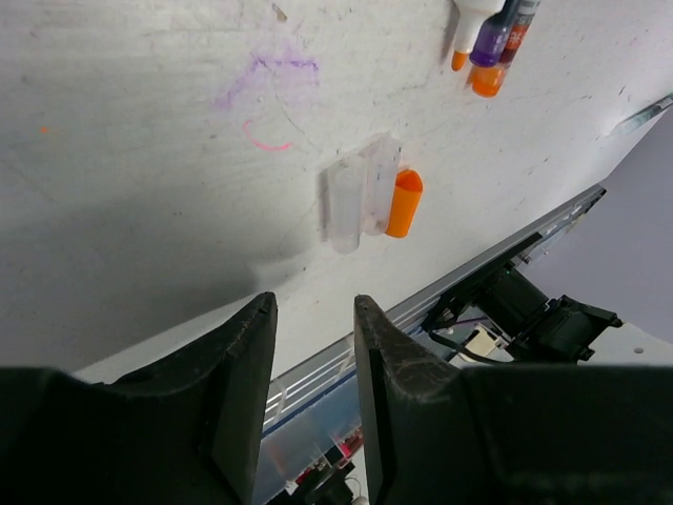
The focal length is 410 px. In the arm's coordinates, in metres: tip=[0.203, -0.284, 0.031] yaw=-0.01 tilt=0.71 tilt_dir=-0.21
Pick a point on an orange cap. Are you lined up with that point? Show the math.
Orange cap: pixel (407, 194)
Spot straight below the gripper: (284, 269)
Error right in the image ≈ 0.053 m
Error up in the image ≈ 0.015 m
Image right, in the arm's axes = (cos(yaw), sin(yaw)) = (cos(-0.01), sin(-0.01)) = (1.000, -0.010)
Image up, in the arm's axes = (-sin(yaw), cos(yaw)) = (0.010, 1.000)
Move = error right * image right + error up * image up = 0.053 * (1.000, -0.010) + 0.015 * (0.010, 1.000) = (0.053, 0.014) m
Target = tip + move = (0.203, -0.284) + (0.053, 0.014) = (0.256, -0.270) m
Length of the move = sqrt(0.053^2 + 0.014^2) = 0.055 m
Lined up (within 0.02 m)? 0.055 >= 0.02, so no
